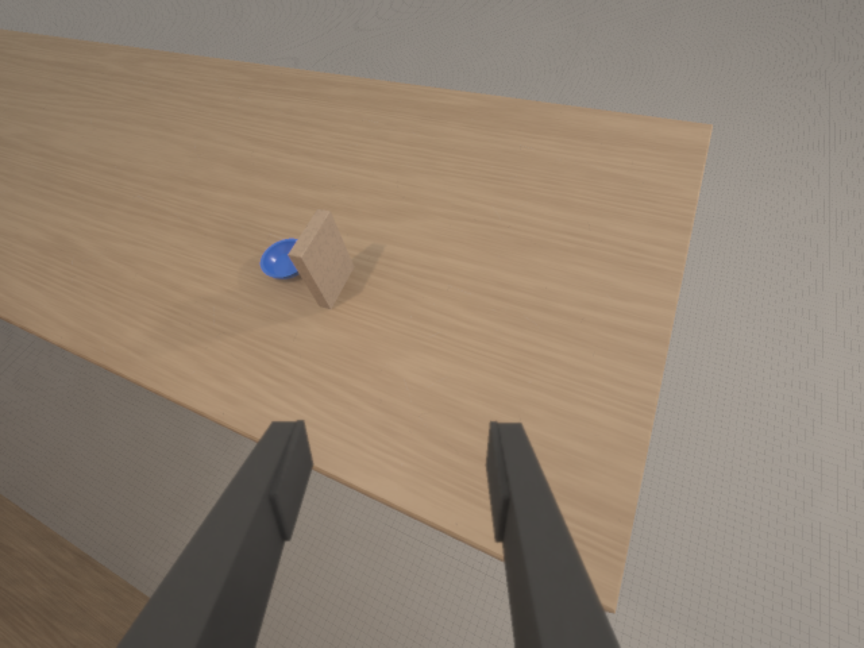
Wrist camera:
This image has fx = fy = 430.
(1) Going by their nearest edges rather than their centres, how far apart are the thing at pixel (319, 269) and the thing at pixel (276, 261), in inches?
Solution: 1.2
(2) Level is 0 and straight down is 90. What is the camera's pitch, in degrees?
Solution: 58
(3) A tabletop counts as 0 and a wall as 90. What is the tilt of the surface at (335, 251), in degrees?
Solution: 90
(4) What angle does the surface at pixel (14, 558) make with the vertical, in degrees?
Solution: 0
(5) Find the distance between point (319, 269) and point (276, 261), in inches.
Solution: 4.0
